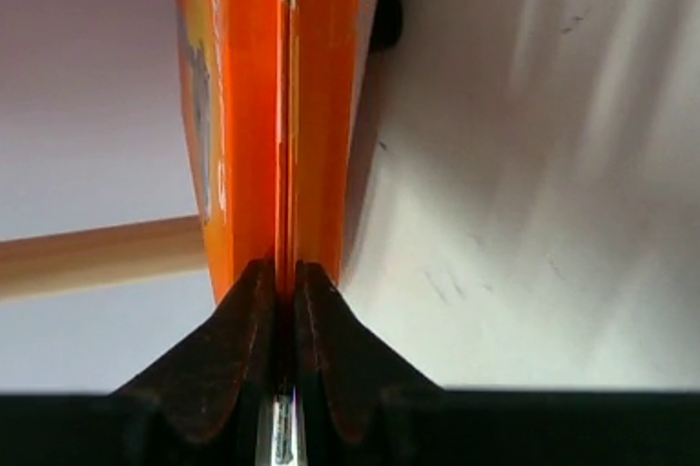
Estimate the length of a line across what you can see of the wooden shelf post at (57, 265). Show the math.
Actual span ≈ 2.8 cm
Edge pixels: (53, 235), (62, 292)
Span in the image = √((62 - 53)² + (292 - 235)²) = 58 px
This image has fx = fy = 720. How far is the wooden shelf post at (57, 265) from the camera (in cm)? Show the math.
Depth = focal length · actual span / span in the image = 720 · 2.8 / 58 = 34.8 cm
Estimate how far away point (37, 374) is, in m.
0.540
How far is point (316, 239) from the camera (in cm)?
13.8
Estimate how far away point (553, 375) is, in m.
0.169
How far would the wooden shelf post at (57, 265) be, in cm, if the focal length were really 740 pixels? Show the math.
Depth = focal length · actual span / span in the image = 740 · 2.8 / 58 = 35.7 cm
